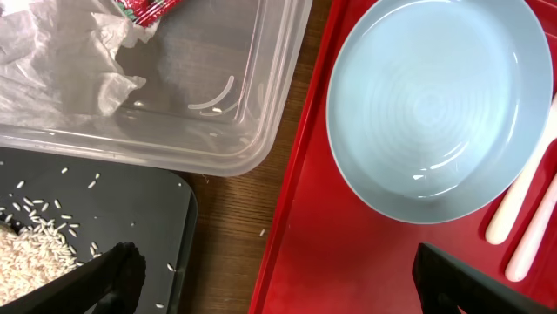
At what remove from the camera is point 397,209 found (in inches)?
9.17

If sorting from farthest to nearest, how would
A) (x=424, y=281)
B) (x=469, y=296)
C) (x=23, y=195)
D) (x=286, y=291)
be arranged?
(x=286, y=291), (x=23, y=195), (x=424, y=281), (x=469, y=296)

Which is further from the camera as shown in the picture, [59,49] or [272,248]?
[272,248]

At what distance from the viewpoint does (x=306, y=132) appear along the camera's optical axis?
21.9cm

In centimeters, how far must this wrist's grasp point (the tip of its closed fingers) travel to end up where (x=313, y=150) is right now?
13.7

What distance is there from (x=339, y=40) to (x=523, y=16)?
136 millimetres

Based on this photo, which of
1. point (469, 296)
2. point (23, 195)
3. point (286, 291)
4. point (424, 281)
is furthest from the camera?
point (286, 291)

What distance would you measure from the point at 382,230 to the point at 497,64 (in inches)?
6.54

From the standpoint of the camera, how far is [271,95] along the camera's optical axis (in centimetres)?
20.6

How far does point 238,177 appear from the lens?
0.724 ft

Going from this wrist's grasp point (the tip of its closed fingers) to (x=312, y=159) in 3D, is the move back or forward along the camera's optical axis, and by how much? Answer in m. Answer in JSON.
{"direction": "forward", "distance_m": 0.130}

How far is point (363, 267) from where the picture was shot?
0.827ft

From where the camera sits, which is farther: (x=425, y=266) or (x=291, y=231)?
(x=291, y=231)

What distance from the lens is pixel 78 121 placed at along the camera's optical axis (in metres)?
0.183

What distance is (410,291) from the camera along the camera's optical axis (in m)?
0.265

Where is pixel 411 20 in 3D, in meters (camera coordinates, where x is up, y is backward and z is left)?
(0.104, -0.212, -0.100)

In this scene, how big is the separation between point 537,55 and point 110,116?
31.7 cm

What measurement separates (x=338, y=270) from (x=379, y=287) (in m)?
0.045

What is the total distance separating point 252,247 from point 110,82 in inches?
6.25

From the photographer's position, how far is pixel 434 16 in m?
0.214

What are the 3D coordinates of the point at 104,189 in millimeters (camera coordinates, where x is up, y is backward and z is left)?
(-23, -204, 127)

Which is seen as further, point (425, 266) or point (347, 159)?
point (347, 159)

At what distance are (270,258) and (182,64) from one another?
16.5cm

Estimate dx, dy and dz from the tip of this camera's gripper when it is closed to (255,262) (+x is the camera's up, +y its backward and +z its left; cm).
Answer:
(-5.4, -14.2, 1.9)

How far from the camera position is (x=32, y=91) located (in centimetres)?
17.5

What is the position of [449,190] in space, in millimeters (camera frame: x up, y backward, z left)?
(-29, -246, -149)

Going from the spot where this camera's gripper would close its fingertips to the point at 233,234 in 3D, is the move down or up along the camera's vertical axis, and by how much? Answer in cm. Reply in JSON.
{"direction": "down", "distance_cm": 2.8}
